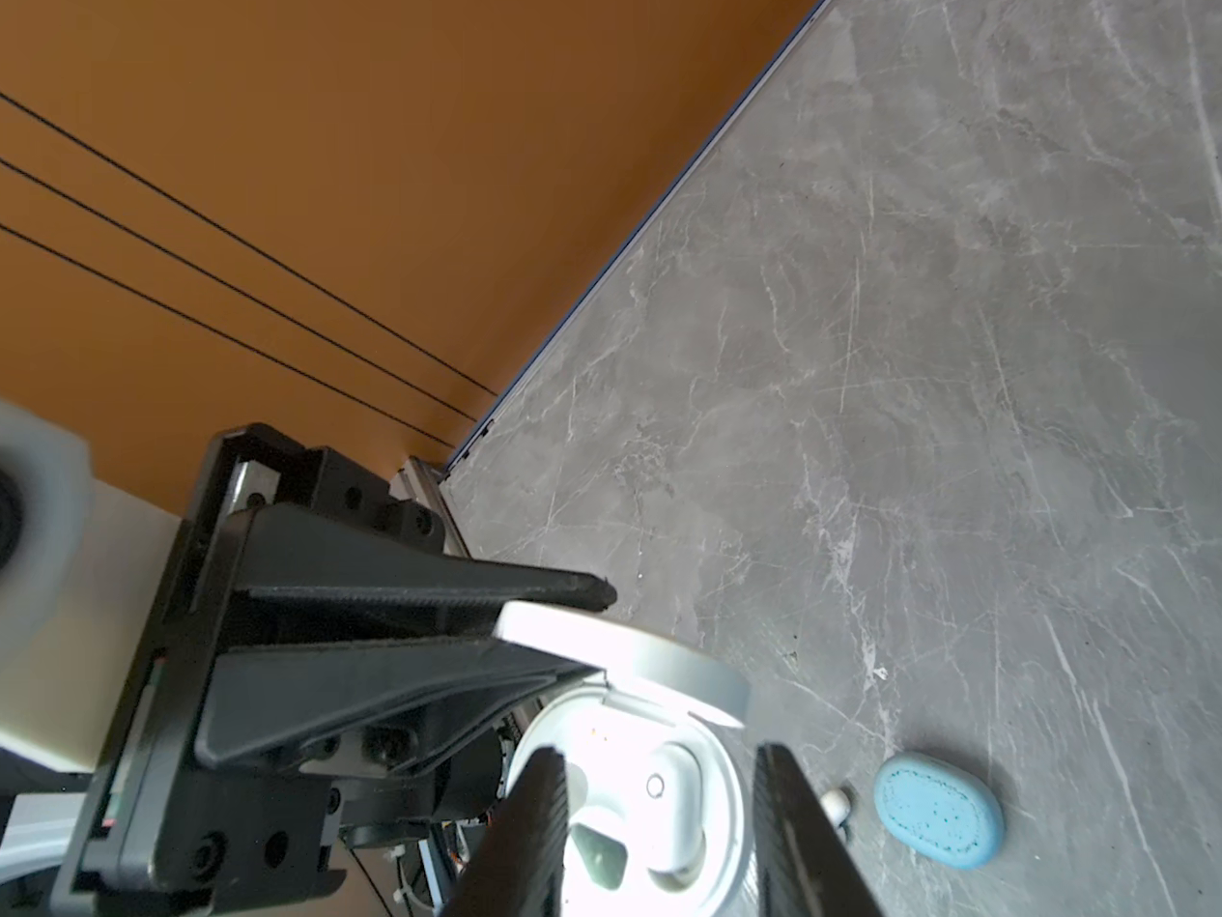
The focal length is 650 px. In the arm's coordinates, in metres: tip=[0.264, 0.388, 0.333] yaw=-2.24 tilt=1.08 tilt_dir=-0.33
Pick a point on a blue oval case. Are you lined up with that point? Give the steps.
Blue oval case: at (938, 812)
Spot straight below the gripper: (975, 788)
Offset right in the image ≈ -0.018 m
Offset up in the image ≈ -0.009 m
Image right, in the arm's axes = (cos(yaw), sin(yaw)) = (cos(-2.24), sin(-2.24)) = (-0.620, -0.784)
Image up, in the arm's axes = (-sin(yaw), cos(yaw)) = (0.784, -0.620)
Move = offset right × image right + offset up × image up = -0.018 × (-0.620, -0.784) + (-0.009) × (0.784, -0.620) = (0.004, 0.020) m
New position = tip + move = (0.264, 0.388) + (0.004, 0.020) = (0.268, 0.408) m
Length of the move = √(0.004² + 0.020²) = 0.02040 m
Lined up (within 0.02 m)? 0.02040 ≥ 0.02, so no
